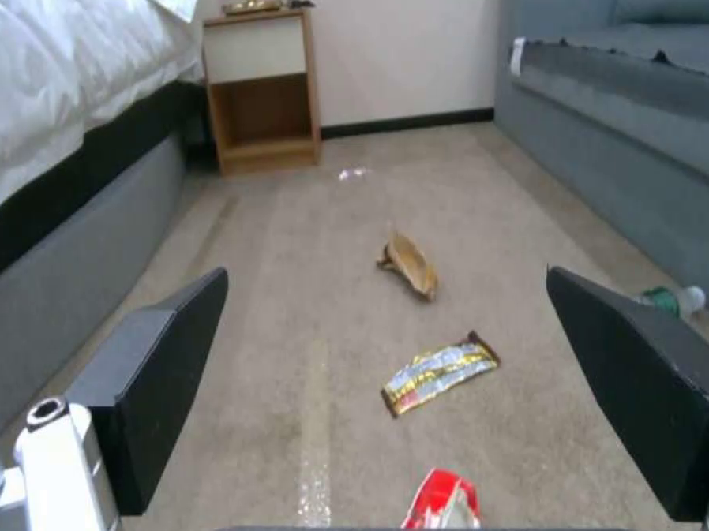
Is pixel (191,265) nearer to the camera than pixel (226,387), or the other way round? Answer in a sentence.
It looks like pixel (226,387) is nearer.

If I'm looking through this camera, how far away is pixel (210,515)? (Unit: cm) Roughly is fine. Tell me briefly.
Roughly 51 centimetres from the viewpoint.

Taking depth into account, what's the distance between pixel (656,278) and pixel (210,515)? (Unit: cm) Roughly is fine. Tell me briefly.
Around 91 centimetres, point to point.

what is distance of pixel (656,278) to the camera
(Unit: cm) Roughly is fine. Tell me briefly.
81 centimetres or so.

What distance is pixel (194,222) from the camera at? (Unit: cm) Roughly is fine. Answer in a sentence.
I'd estimate 125 centimetres.

